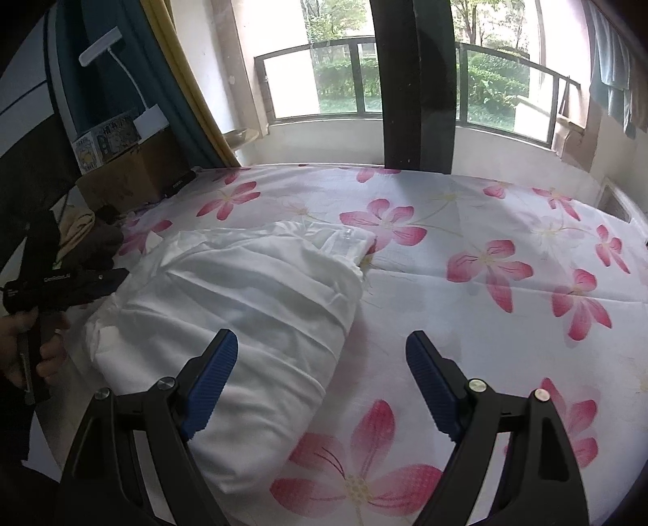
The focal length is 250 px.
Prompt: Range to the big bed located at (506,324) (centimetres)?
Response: I'd say 16.3 centimetres.

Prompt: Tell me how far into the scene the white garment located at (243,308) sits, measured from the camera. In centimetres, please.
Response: Its depth is about 16.0 centimetres.

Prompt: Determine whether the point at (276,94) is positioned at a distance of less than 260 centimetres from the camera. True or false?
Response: true

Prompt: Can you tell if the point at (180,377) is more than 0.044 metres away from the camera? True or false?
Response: true

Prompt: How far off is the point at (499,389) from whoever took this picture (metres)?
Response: The point at (499,389) sits about 0.130 metres away.

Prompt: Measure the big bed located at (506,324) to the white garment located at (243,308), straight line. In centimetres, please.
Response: I get 20.7 centimetres.

